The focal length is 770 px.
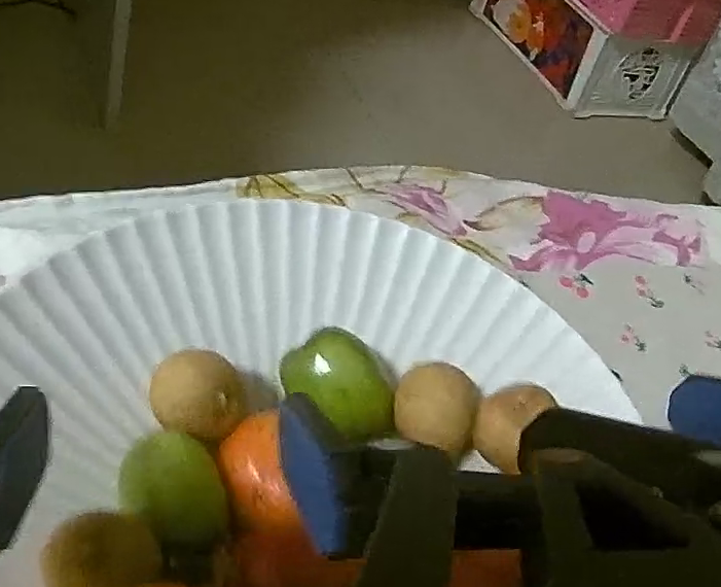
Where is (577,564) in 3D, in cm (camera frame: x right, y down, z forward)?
(2.4, 2.8, 7.5)

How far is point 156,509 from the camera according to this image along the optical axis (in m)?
0.173

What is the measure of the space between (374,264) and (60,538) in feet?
0.433

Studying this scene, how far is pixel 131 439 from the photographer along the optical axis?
0.641ft

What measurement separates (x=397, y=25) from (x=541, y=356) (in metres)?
1.032

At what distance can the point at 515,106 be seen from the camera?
111.3 cm

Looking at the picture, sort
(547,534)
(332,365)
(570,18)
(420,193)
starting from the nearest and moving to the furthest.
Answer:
(547,534), (332,365), (420,193), (570,18)

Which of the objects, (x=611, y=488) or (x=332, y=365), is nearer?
(x=611, y=488)

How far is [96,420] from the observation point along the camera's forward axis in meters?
0.190

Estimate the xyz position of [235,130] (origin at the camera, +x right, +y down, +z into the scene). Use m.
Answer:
(-0.144, -0.190, 0.876)

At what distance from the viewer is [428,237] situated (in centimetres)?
25.1

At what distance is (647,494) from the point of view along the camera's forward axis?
3.57 inches

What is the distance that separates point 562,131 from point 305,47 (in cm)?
39.9

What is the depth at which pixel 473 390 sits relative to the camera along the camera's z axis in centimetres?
22.1

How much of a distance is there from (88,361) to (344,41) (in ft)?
3.198

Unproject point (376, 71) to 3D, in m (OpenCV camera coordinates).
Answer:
(0.031, -0.311, 1.063)

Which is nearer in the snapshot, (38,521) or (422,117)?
(38,521)

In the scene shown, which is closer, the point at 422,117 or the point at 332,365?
the point at 332,365

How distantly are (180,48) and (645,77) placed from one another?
724 millimetres

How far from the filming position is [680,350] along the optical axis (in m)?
0.329

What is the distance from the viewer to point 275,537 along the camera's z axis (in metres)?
0.174

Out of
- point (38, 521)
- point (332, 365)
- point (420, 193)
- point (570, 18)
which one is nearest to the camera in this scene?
point (38, 521)

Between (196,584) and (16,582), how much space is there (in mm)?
41
